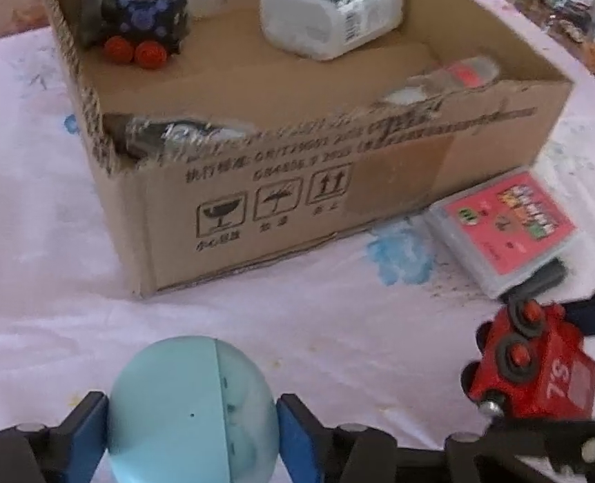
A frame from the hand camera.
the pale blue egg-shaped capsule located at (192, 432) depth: 12.9 cm
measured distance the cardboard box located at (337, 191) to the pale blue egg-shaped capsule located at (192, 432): 12.2 cm
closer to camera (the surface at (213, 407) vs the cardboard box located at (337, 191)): The surface at (213, 407)
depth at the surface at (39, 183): 24.1 cm
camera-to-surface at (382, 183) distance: 22.9 cm
